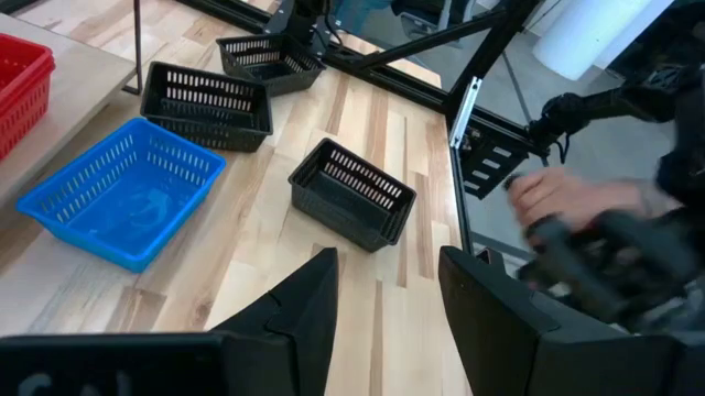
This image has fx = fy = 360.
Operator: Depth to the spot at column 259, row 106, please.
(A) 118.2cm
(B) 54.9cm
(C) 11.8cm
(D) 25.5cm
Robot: B
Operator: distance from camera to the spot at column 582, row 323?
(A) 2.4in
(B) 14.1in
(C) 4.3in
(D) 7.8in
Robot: A
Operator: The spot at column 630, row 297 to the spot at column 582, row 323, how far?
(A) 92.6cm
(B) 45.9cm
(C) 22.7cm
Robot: C
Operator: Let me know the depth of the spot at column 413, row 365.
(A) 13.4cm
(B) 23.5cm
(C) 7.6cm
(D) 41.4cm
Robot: D
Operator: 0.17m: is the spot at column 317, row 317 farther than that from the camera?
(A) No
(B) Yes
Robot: A
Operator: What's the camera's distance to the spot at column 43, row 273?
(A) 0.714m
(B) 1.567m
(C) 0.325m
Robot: C
